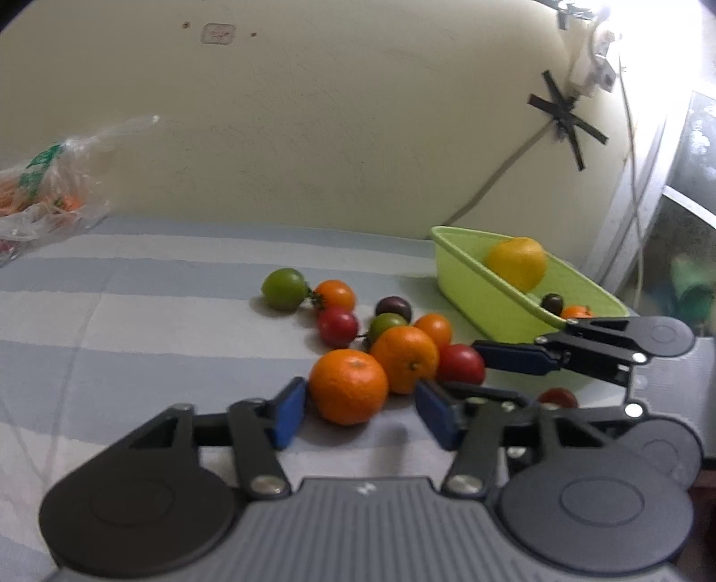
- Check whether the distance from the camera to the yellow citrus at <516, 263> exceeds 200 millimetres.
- Yes.
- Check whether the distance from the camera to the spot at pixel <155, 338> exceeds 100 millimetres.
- Yes.
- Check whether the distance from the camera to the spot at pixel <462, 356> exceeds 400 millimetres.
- No.
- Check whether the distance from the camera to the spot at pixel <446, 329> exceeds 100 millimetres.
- Yes.
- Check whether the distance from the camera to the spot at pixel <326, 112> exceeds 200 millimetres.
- Yes.
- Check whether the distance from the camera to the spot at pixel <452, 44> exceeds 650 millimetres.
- No.
